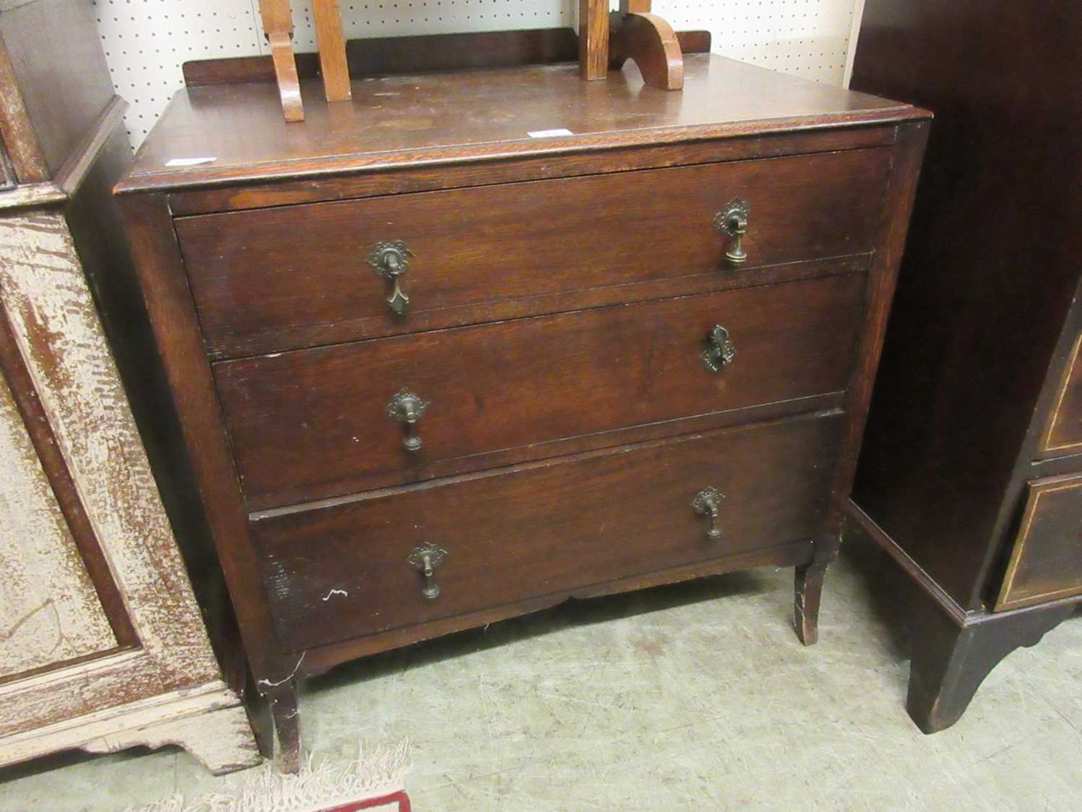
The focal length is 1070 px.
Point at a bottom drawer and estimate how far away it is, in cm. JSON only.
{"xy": [541, 528], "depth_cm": 143.7}
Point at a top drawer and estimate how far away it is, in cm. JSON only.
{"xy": [511, 246], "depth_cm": 121.3}
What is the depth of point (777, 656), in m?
1.700
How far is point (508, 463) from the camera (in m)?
1.366
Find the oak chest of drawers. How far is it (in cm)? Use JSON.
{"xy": [513, 337], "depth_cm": 127.1}
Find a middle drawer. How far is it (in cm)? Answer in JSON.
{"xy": [523, 382], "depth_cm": 130.5}
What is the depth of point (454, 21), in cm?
164.5
